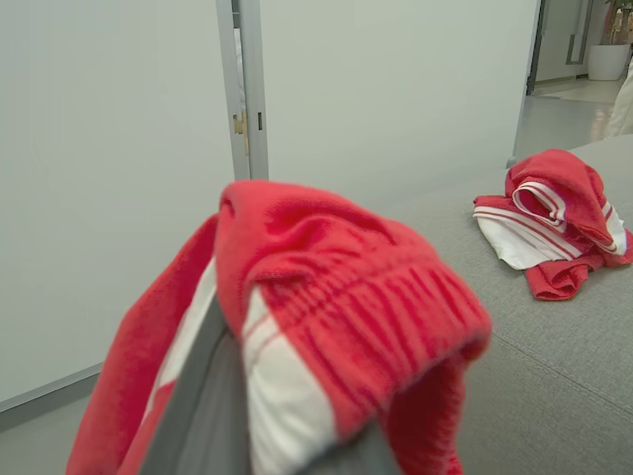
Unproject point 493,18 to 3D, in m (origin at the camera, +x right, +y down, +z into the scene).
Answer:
(0.474, -0.591, 1.122)

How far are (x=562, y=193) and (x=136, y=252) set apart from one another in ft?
2.104

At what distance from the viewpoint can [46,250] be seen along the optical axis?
0.596 meters

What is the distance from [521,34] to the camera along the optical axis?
1226 millimetres

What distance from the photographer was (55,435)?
65.8 centimetres

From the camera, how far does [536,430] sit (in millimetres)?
403

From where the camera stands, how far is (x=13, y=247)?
1.847 ft

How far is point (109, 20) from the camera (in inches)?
21.67

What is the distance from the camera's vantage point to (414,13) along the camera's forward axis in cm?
93.5

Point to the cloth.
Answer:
[338, 291]

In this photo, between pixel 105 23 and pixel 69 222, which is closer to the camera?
pixel 105 23

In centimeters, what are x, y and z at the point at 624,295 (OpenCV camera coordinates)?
(31.3, 5.9, 45.4)

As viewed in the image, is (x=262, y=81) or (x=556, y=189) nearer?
(x=556, y=189)

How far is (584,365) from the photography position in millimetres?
400

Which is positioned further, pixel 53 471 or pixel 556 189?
pixel 53 471

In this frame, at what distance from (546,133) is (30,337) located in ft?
10.598

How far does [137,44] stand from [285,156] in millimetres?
357

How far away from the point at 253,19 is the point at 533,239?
570 mm
